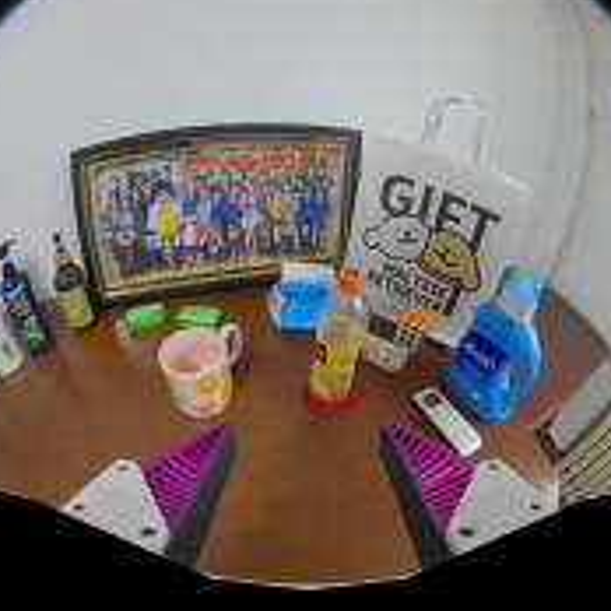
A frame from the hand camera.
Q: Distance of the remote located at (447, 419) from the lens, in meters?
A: 0.409
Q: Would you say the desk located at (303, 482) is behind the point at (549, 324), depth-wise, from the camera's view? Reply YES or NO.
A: NO
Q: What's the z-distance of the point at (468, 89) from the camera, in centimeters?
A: 63.2
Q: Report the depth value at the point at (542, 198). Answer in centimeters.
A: 98.9
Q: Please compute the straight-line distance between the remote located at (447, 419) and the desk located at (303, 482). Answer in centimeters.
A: 23.5
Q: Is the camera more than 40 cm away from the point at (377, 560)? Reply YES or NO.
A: NO
